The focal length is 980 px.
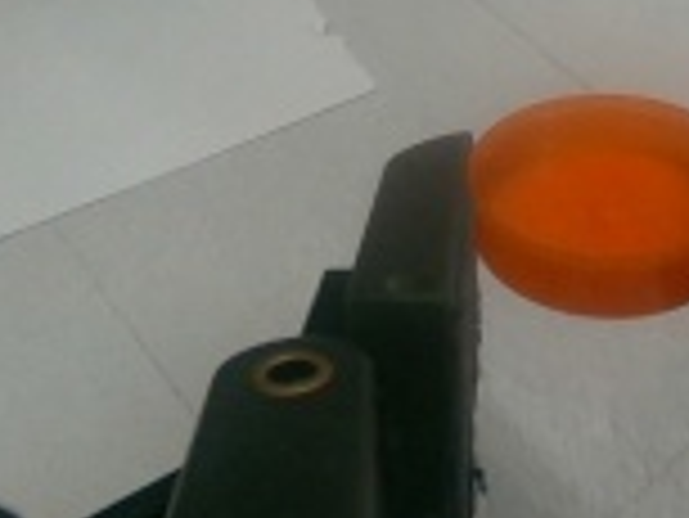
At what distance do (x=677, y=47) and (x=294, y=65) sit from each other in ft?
0.248

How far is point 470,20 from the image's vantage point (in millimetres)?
191

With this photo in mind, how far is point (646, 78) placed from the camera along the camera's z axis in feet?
0.594

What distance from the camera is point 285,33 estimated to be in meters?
0.190

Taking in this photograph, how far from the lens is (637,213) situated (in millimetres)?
77

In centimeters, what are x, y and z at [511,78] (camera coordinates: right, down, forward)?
(3.2, -3.4, 18.2)

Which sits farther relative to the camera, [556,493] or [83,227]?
[83,227]

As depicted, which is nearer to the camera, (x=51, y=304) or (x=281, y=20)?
(x=51, y=304)

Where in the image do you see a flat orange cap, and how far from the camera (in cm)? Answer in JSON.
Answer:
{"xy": [614, 204], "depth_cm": 7.9}

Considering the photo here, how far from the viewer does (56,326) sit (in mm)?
155

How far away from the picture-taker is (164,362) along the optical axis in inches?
5.94

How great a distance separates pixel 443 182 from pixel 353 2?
0.407 feet

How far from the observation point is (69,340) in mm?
154

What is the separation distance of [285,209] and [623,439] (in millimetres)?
66

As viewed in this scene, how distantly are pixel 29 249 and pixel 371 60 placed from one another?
2.68 inches

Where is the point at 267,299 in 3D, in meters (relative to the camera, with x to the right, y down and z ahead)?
(-0.011, 0.006, 0.156)

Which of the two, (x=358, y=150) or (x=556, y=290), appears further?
(x=358, y=150)

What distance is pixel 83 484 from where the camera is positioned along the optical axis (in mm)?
141
